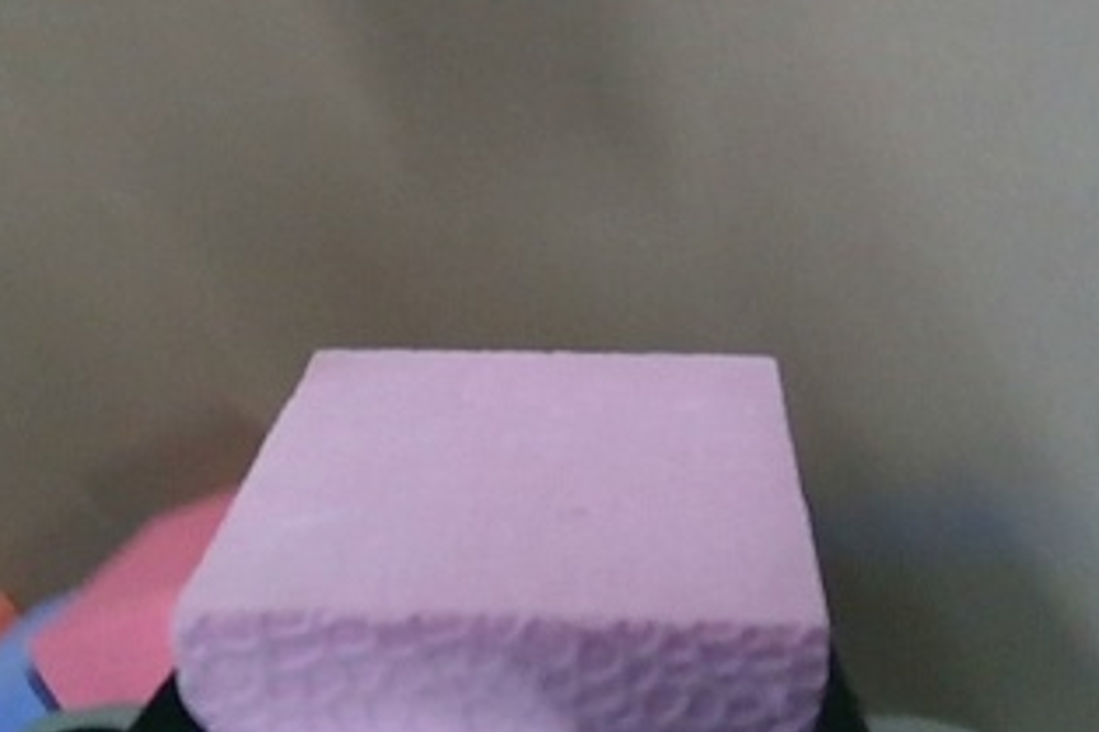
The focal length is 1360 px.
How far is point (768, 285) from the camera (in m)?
0.32
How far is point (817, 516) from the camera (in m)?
0.33
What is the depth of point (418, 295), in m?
0.34
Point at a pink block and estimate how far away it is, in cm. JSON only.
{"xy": [505, 614], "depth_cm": 12.2}
